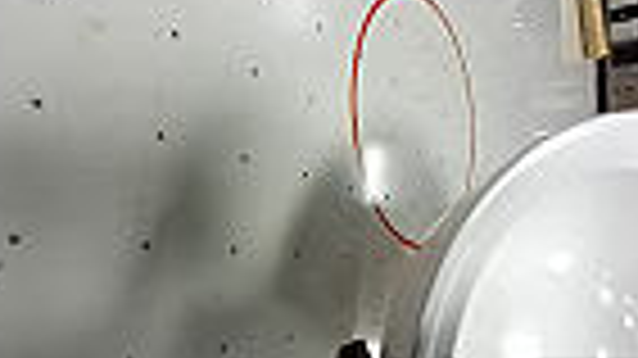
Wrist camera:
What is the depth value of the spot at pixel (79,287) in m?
0.083 meters
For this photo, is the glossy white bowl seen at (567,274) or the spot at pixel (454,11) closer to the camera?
The glossy white bowl seen at (567,274)
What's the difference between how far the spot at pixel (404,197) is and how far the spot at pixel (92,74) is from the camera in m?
0.096 meters
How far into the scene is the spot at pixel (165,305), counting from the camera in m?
0.097 meters
